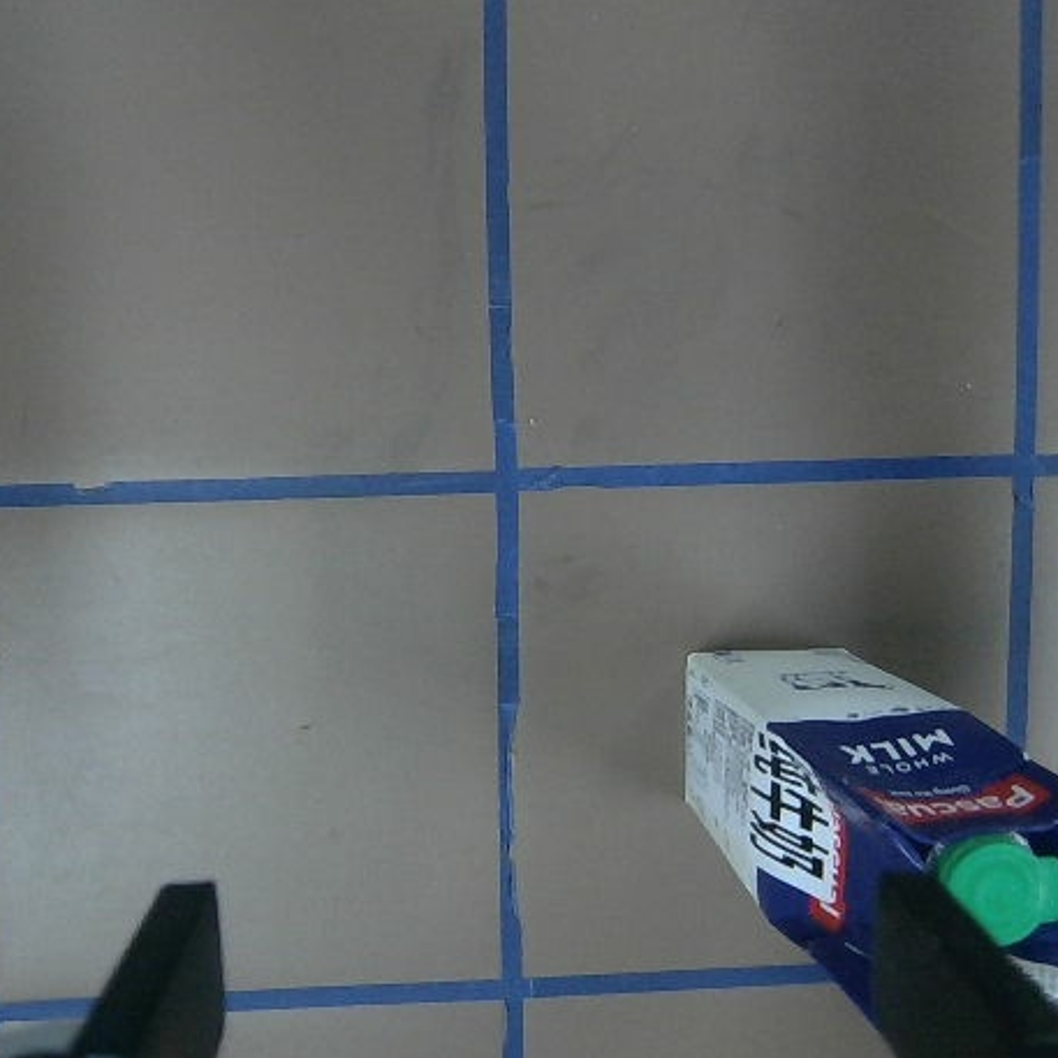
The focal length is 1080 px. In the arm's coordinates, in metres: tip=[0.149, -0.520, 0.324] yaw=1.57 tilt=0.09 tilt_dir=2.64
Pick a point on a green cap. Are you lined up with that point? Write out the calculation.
Green cap: at (1008, 887)
Going straight down, the gripper lands at: (461, 614)
Gap right in the image ≈ 0.148 m
Gap up in the image ≈ -0.058 m
Image right, in the arm's axes = (cos(yaw), sin(yaw)) = (cos(1.57), sin(1.57)) = (0.001, 1.000)
Image up, in the arm's axes = (-sin(yaw), cos(yaw)) = (-1.000, 0.001)
Move = gap right * image right + gap up * image up = 0.148 * (0.001, 1.000) + (-0.058) * (-1.000, 0.001) = (0.058, 0.148) m
Target = tip + move = (0.149, -0.520) + (0.058, 0.148) = (0.207, -0.372) m
Length of the move = sqrt(0.058^2 + 0.148^2) = 0.159 m
Lined up (within 0.02 m)? 0.159 >= 0.02, so no
